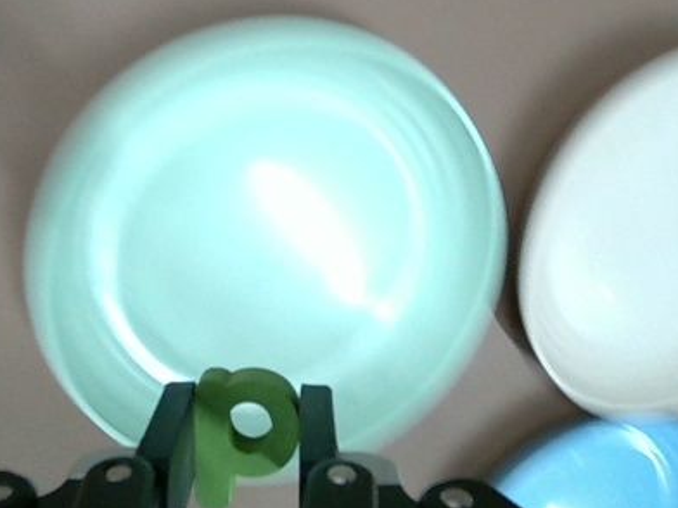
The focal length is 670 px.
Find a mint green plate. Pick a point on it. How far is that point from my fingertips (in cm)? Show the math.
Where the fingertips would meet: pixel (246, 443), depth ≈ 16.4 cm
Mint green plate: pixel (274, 199), depth ≈ 28.8 cm
Ahead = object depth − fingertip depth = 28.8 − 16.4 = 12.4 cm
Right of the fingertips ≈ 0.4 cm
Down from the fingertips ≈ -5.8 cm
Straight-line distance = √(ahead² + right² + down²) = √(12.4² + 0.4² + (-5.8)²) = 13.7 cm
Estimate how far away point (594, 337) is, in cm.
36.3
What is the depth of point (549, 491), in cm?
38.6
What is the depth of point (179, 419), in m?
0.14
